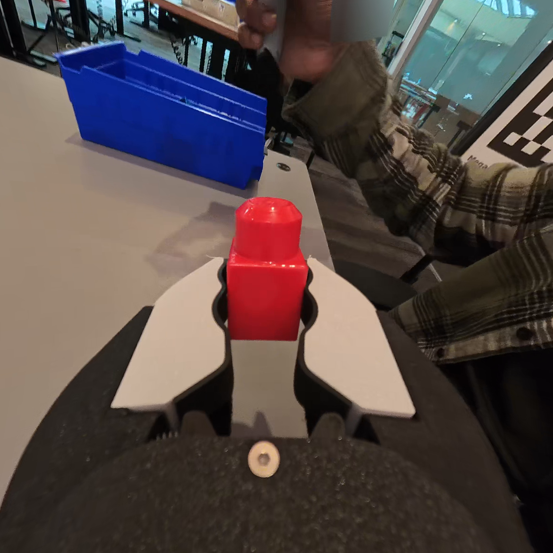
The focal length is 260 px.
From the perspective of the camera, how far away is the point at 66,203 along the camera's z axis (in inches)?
11.69

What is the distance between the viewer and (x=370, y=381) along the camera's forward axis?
6.9cm

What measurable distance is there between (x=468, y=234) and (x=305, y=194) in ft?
0.944

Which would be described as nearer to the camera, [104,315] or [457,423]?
[457,423]

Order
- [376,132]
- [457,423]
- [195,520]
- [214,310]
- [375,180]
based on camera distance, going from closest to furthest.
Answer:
[195,520] → [457,423] → [214,310] → [376,132] → [375,180]

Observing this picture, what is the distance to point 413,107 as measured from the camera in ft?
11.001

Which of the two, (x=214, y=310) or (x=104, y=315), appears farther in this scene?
(x=104, y=315)

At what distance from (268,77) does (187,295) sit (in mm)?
1883

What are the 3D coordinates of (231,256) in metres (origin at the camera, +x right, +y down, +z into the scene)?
(-0.019, -0.008, 0.105)

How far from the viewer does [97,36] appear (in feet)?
9.850

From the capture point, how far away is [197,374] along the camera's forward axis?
2.66 inches

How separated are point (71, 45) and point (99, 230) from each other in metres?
3.921

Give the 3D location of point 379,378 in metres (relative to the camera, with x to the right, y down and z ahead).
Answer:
(0.027, 0.027, 0.070)

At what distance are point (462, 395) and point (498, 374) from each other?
0.134 feet

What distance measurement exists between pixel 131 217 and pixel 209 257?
11.0cm

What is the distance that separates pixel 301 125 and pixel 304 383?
323 mm

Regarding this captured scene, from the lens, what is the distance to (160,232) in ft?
1.046

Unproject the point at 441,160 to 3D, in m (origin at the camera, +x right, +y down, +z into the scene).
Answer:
(0.219, -0.154, 0.359)

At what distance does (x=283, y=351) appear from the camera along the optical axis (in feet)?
0.868

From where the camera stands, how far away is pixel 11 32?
2.137 m

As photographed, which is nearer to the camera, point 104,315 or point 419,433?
point 419,433

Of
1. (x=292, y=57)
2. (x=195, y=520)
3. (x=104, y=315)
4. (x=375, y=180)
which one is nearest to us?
(x=195, y=520)

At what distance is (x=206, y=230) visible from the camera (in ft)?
1.156
